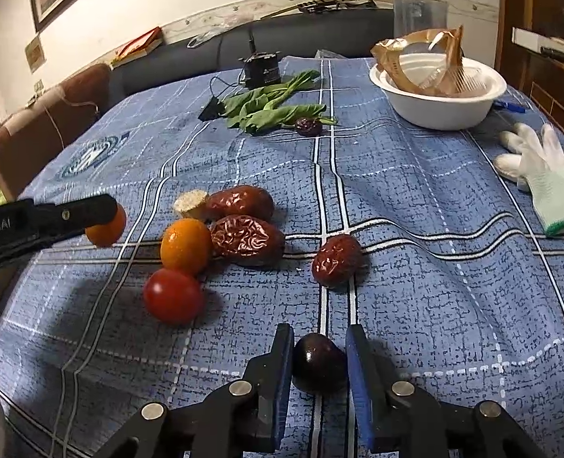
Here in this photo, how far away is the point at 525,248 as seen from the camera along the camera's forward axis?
0.118 m

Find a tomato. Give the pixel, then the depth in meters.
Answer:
[173, 296], 0.137 meters

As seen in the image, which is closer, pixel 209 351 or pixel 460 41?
pixel 209 351

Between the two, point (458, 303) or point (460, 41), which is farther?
point (460, 41)

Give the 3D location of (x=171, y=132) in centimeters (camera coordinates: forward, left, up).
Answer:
(36.4, 15.3, 13.3)

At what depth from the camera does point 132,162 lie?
1.066 feet

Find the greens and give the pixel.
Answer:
(272, 108)

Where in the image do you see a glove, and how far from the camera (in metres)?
(551,177), 0.151 metres

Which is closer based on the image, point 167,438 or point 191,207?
point 167,438

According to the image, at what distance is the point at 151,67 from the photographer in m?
1.256

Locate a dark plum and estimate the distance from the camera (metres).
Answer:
(319, 368), 0.104 metres

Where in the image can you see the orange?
(107,229)

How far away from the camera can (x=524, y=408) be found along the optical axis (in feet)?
0.243

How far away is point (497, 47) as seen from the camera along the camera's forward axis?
0.812 meters

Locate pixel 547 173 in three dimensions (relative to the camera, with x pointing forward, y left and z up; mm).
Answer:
(154, -204, 51)

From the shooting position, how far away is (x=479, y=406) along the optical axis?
0.054 m

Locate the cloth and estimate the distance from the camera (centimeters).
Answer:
(414, 215), 17.6 centimeters

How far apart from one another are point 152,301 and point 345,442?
11.4 cm

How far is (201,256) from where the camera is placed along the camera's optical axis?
0.162 m

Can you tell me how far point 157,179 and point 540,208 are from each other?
12.85 inches

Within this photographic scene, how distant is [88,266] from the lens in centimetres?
20.3

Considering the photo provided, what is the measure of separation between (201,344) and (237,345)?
0.066 ft

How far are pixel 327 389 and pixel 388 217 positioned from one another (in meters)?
0.108
